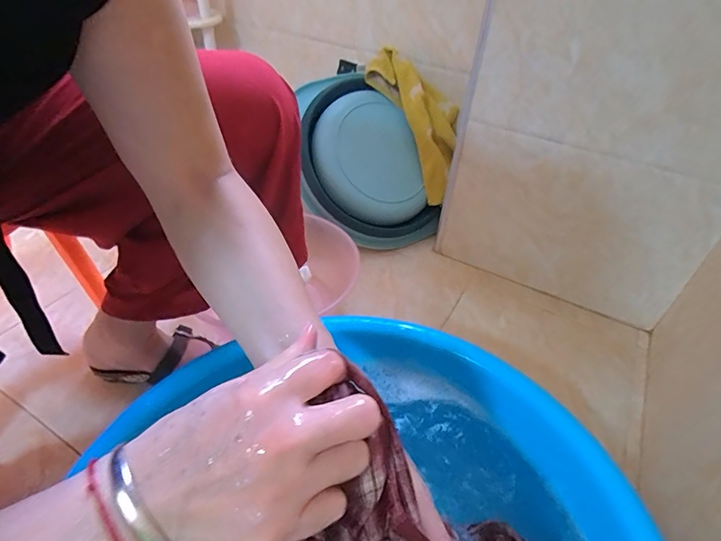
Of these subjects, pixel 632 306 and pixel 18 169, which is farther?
pixel 632 306

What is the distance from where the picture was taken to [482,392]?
0.476 m

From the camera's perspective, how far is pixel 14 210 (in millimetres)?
405

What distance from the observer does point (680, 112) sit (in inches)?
22.14

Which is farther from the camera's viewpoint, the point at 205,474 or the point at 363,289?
the point at 363,289

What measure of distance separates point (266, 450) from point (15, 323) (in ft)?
2.212

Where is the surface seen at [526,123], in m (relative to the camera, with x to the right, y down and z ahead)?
(0.256, -0.227, 0.662)

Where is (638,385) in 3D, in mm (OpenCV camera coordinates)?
(437, 181, 675)

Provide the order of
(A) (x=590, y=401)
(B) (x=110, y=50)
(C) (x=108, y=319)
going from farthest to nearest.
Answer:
(A) (x=590, y=401)
(C) (x=108, y=319)
(B) (x=110, y=50)

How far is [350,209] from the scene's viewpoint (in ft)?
2.702

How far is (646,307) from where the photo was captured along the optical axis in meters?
0.739

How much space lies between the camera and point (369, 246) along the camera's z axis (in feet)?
2.816

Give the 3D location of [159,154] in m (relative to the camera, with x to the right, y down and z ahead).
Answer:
(-0.136, -0.079, 0.291)

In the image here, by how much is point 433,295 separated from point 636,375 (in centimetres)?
34.8

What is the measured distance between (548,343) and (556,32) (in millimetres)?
469

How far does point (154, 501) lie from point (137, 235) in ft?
1.122

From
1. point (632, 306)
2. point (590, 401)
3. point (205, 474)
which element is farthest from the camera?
point (632, 306)

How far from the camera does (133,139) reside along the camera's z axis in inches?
11.23

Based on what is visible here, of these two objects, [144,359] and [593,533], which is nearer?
[593,533]

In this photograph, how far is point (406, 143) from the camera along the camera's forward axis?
86.5cm

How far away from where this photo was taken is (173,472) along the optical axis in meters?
0.203

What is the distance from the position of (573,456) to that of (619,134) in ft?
1.473

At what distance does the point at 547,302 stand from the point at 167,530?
0.746 meters
